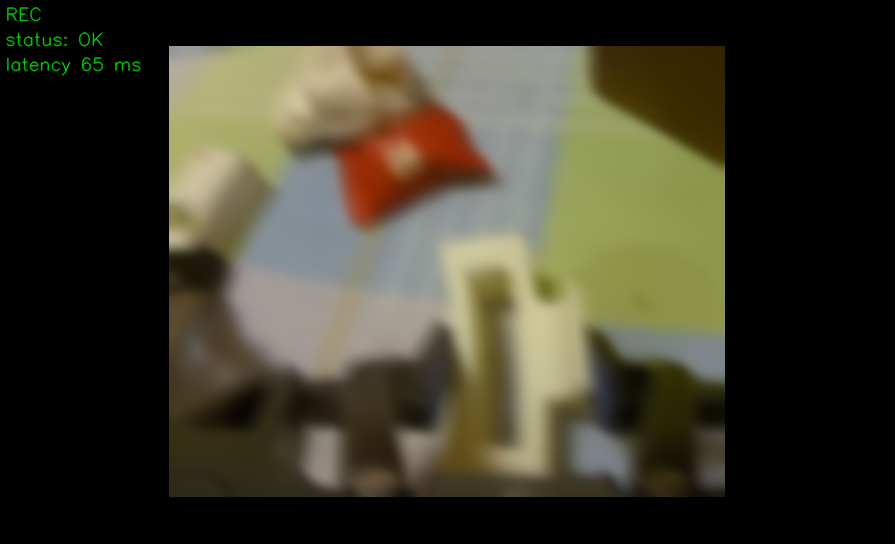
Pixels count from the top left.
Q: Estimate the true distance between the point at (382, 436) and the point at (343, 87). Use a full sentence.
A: The direct distance between the point at (382, 436) and the point at (343, 87) works out to 17.6 centimeters.
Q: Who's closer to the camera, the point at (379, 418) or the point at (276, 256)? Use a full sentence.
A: Between the point at (379, 418) and the point at (276, 256), the lens is nearest to the point at (379, 418).
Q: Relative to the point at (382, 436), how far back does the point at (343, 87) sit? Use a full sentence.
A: Relative to the point at (382, 436), the point at (343, 87) is further back by 13.4 centimeters.
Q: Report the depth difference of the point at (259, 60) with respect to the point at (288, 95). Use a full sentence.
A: The extra depth of the point at (259, 60) over the point at (288, 95) is 7.0 centimeters.
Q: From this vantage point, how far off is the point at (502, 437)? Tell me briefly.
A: The depth of the point at (502, 437) is 14.3 centimeters.
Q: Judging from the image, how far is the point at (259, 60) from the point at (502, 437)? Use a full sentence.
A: The direct distance between the point at (259, 60) and the point at (502, 437) works out to 31.3 centimeters.
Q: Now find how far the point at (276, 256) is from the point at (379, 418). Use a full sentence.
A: The Euclidean distance from the point at (379, 418) to the point at (276, 256) measures 16.9 centimeters.
